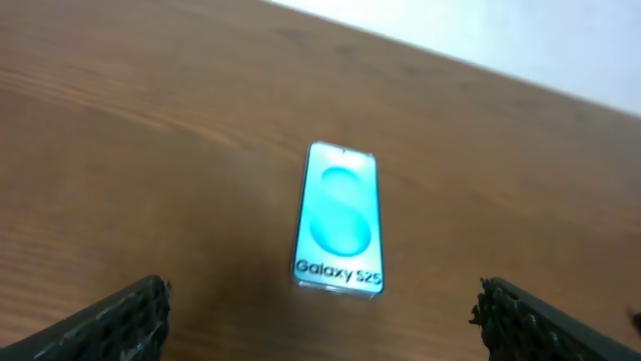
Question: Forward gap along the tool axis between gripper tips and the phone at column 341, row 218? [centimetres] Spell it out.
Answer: sixteen centimetres

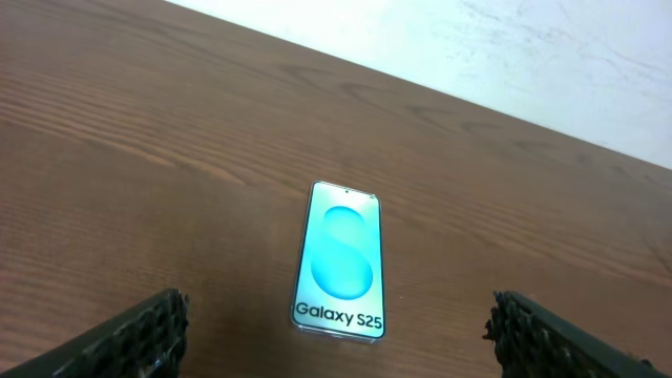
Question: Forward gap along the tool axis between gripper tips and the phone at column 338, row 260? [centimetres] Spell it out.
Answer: fifteen centimetres

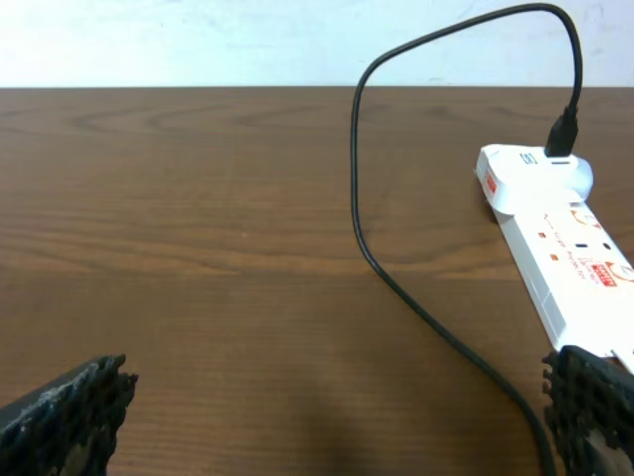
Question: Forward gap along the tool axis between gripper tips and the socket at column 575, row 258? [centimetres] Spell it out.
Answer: seventeen centimetres

